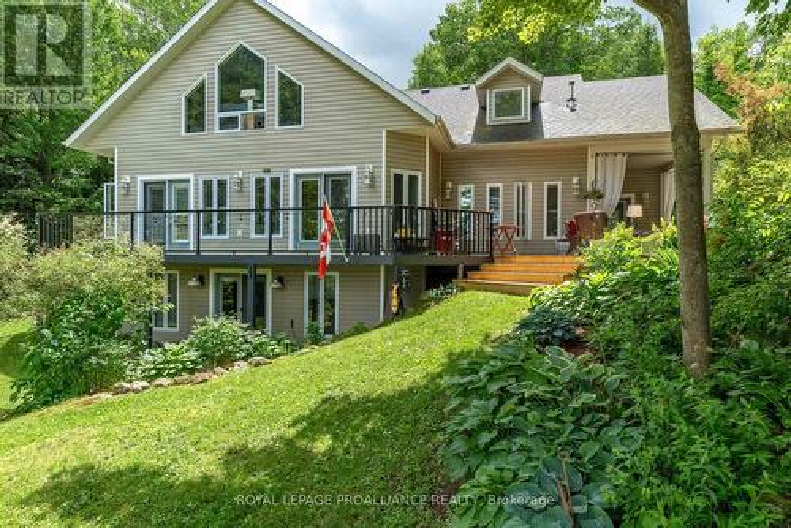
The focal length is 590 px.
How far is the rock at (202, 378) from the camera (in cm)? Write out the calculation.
Edge pixels: (187, 380), (214, 375)
True size: about 39.4 cm
Size in pixels = sqrt((214 - 187)^2 + (380 - 375)^2) = 27 px
Depth = focal length * true size / size in pixels = 590 * 39.4 / 27 = 861.0 cm
